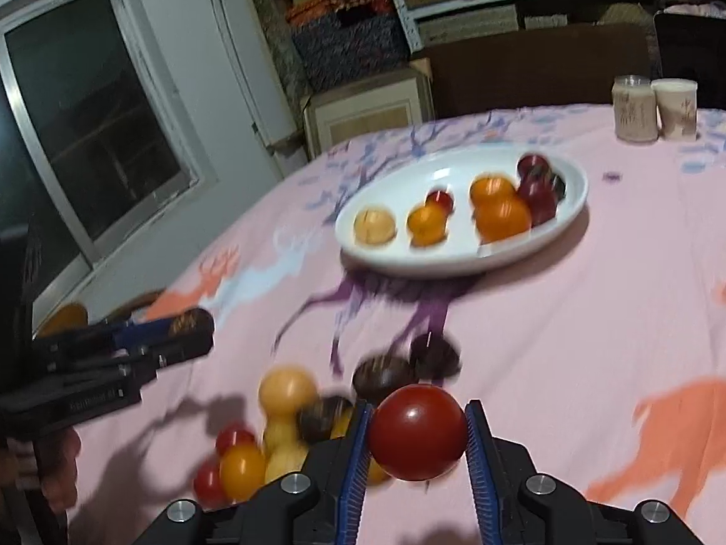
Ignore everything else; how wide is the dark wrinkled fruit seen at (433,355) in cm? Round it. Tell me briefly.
About 3 centimeters across.
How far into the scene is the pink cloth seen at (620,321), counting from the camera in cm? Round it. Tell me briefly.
23 centimeters.
